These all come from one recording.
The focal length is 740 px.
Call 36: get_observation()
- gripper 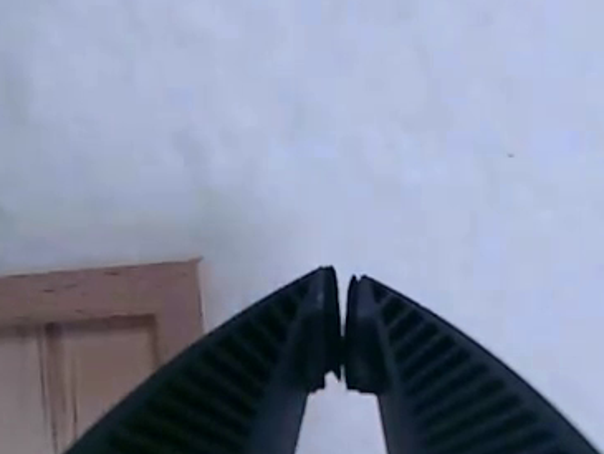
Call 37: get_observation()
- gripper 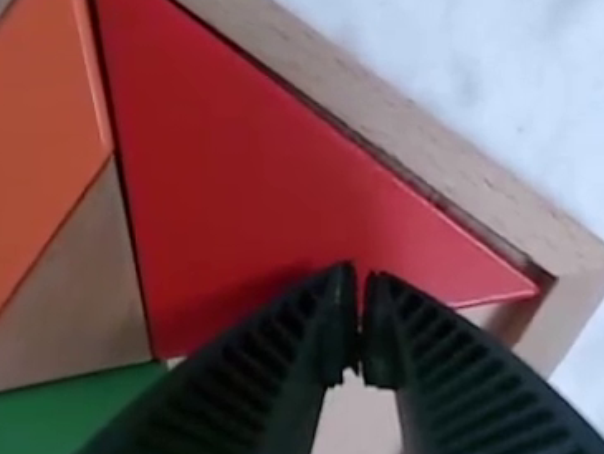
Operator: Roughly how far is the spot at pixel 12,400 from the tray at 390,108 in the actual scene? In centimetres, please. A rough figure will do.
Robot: 8 cm.
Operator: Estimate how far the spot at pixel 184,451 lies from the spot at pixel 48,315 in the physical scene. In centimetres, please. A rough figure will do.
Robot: 5 cm.
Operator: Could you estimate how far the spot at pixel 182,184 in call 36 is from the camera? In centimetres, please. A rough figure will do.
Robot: 17 cm.
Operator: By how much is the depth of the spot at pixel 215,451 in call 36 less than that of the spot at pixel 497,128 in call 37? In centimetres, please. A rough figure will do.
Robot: 5 cm.
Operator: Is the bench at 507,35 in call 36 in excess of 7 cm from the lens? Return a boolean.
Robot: True
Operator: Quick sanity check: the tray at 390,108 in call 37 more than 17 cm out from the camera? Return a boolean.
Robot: False
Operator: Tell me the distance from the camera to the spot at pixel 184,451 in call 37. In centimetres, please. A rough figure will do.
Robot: 9 cm.
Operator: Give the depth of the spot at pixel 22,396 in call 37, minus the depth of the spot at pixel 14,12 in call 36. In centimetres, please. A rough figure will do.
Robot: -3 cm.
